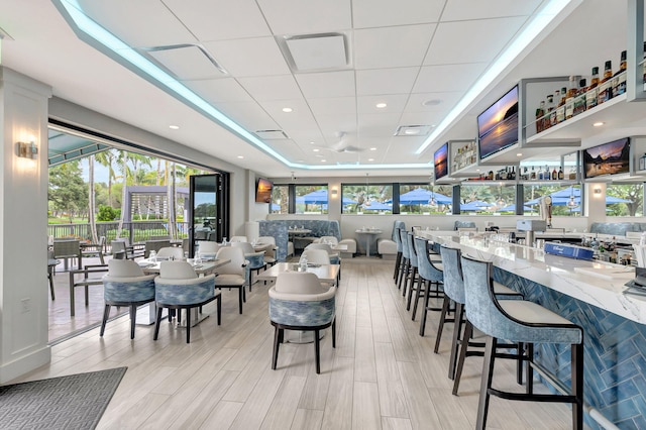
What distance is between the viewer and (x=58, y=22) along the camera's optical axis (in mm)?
2072

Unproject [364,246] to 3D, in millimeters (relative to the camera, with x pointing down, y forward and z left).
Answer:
(1085, 10430, -1429)

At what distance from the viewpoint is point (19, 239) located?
2.79m

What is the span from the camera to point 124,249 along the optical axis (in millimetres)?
6801

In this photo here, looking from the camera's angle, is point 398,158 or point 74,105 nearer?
point 74,105

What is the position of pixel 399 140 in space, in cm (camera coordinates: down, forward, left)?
(-154, 634, -158)

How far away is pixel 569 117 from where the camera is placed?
270cm

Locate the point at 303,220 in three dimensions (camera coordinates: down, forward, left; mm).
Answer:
(199, 10945, 705)

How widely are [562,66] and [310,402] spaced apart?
3.84 m

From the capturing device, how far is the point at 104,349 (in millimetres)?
3279

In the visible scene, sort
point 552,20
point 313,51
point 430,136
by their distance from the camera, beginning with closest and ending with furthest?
point 552,20, point 313,51, point 430,136

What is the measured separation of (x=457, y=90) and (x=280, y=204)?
9.25 metres

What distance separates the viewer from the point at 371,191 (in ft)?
37.4

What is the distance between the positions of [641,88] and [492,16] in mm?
1120

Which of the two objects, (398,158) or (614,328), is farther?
(398,158)

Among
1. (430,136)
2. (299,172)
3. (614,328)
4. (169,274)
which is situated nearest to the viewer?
(614,328)

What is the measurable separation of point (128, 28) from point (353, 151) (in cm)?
536

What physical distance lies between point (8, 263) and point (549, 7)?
488cm

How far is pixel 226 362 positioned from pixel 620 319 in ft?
10.2

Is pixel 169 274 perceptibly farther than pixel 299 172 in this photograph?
No

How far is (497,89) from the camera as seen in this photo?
11.5 ft

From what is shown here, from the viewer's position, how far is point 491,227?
271 inches

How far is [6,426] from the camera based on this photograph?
83.1 inches
